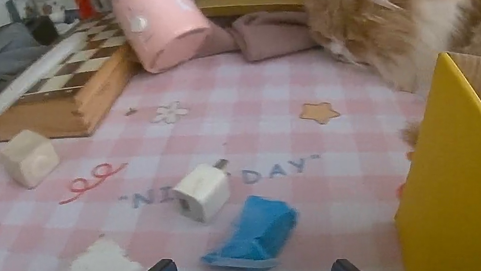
Estimate the blue packet located at (255, 238)'s real width, not how big it looks in the image. 3.3 cm.
Measure longest side of the blue packet located at (255, 238). 4.8 cm.
